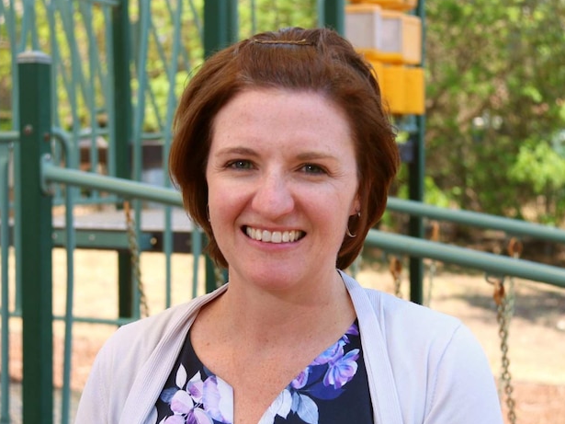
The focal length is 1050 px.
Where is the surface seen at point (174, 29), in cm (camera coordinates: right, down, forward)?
(-47, -79, 454)

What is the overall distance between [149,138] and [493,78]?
25.3ft

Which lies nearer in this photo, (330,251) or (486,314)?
(330,251)

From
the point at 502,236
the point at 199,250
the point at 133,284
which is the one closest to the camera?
the point at 199,250

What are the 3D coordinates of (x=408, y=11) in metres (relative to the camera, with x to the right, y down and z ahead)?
(0.76, -1.21, 6.34)

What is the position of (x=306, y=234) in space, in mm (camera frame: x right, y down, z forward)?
(34, 31, 1479)

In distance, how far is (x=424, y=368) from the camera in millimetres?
1400

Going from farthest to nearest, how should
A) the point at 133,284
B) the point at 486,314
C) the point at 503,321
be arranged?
the point at 486,314 > the point at 133,284 > the point at 503,321

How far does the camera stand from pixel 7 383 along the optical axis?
9.92 feet

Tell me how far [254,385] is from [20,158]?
1.49 metres

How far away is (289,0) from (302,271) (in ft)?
34.6

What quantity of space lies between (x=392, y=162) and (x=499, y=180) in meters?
11.0

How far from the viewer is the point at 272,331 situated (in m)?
1.55

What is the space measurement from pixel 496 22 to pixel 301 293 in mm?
10711

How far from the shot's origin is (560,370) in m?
7.63

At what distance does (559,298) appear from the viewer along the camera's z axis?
10805mm

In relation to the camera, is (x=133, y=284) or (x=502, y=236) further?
(x=502, y=236)

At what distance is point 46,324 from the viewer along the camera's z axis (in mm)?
2832

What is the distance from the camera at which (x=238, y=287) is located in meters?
1.57

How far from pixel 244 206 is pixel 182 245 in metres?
2.76

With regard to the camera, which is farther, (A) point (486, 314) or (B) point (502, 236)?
(B) point (502, 236)

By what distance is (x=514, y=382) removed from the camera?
7019 mm

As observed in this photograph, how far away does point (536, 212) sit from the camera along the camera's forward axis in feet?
42.3
